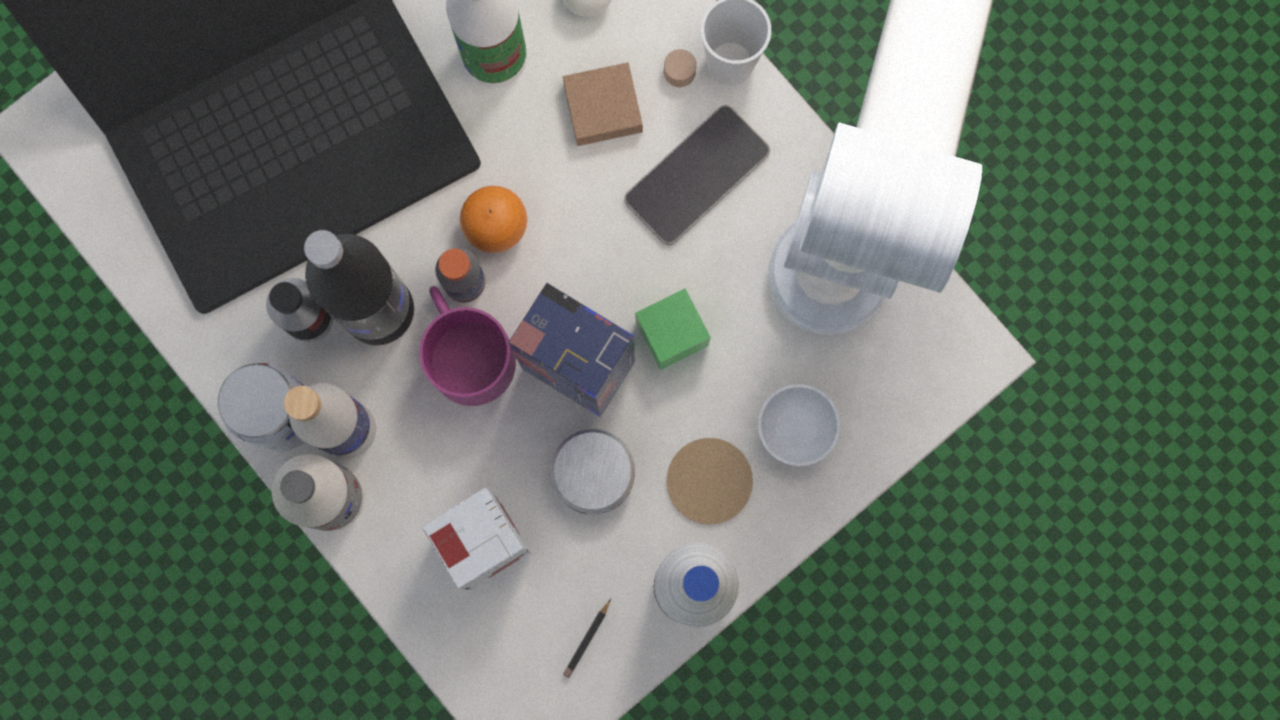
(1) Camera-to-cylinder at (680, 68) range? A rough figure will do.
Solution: The camera is 6 feet from the cylinder at (680, 68).
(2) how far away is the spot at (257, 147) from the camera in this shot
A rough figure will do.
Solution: Looks like 6 feet.
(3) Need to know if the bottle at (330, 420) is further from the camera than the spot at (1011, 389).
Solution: No.
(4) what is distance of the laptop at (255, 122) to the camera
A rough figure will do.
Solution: Close to 6 feet.
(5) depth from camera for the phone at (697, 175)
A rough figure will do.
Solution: 6 feet or so.
